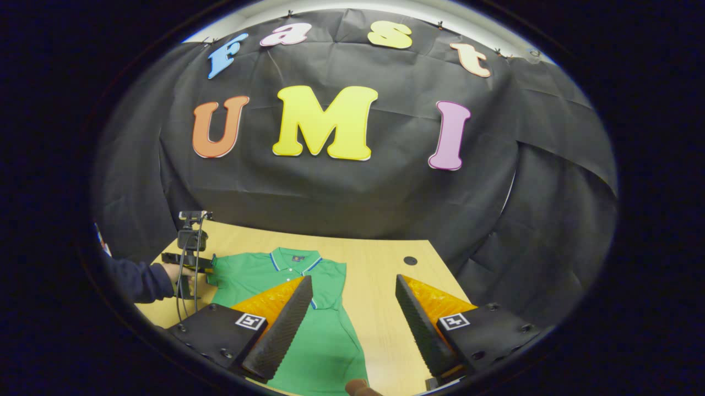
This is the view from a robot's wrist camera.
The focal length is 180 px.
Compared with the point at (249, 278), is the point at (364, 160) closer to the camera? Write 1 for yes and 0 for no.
0
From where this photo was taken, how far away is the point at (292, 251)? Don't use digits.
twenty-three inches
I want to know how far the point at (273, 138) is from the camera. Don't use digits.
twenty-one inches
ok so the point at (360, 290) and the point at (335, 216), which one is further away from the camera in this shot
the point at (335, 216)
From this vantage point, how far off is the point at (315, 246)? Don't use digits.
twenty-five inches
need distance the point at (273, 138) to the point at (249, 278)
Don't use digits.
twenty-one inches
